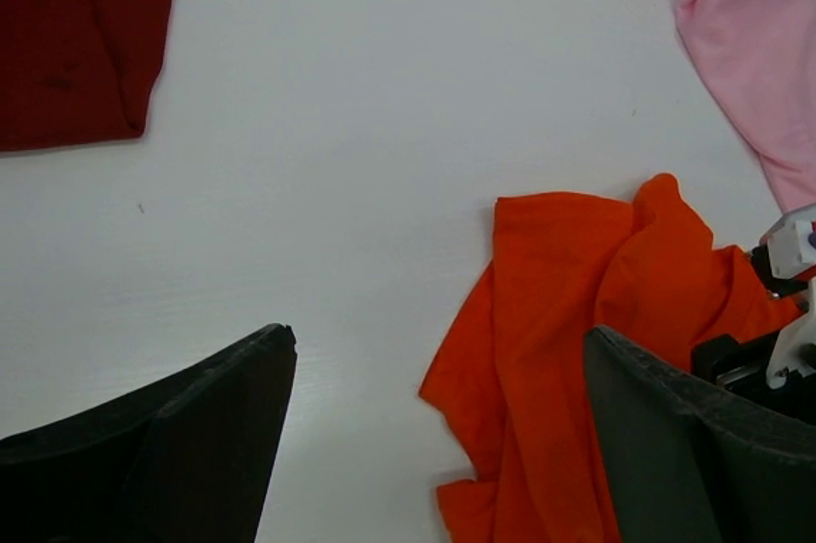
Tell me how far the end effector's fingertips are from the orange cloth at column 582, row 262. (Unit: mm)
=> roughly 231 mm
